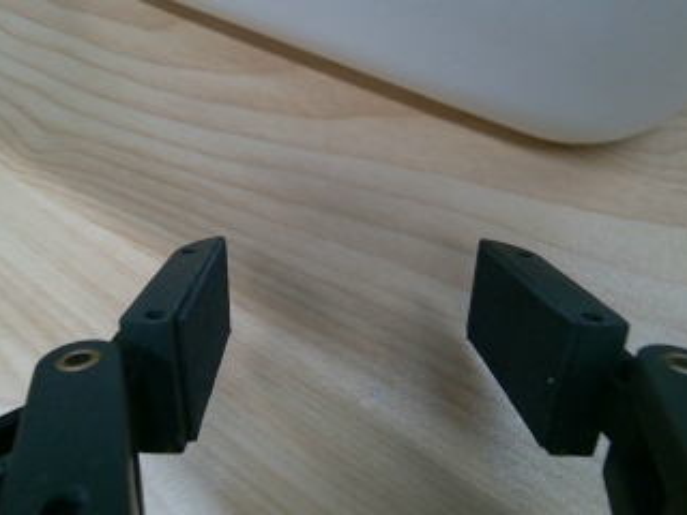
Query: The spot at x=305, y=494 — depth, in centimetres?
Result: 10.1 centimeters
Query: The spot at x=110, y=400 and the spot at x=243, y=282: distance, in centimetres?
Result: 6.8 centimeters
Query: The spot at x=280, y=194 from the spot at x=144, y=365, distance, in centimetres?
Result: 7.6 centimeters
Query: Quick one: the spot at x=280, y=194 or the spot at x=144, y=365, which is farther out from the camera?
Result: the spot at x=280, y=194
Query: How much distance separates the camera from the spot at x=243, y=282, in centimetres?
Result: 12.3 centimeters
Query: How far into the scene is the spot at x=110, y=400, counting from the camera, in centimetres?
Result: 5.6 centimeters
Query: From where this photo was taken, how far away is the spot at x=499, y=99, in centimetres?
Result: 12.5 centimeters
